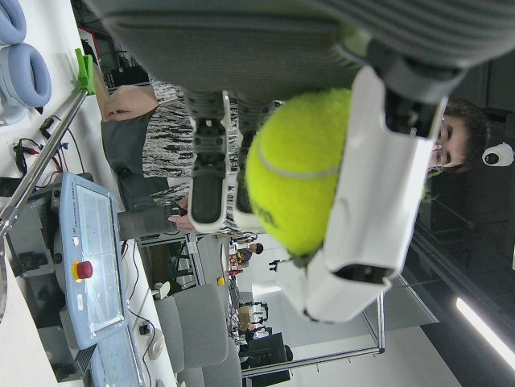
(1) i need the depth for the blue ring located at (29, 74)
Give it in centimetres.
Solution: around 55.4 cm
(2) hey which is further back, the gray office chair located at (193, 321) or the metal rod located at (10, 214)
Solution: the gray office chair
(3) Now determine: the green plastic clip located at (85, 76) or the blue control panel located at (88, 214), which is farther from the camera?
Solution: the green plastic clip
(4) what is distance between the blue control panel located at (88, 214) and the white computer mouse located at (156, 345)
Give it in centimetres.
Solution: around 67.9 cm
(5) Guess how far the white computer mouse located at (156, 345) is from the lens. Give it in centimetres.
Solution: around 120.6 cm
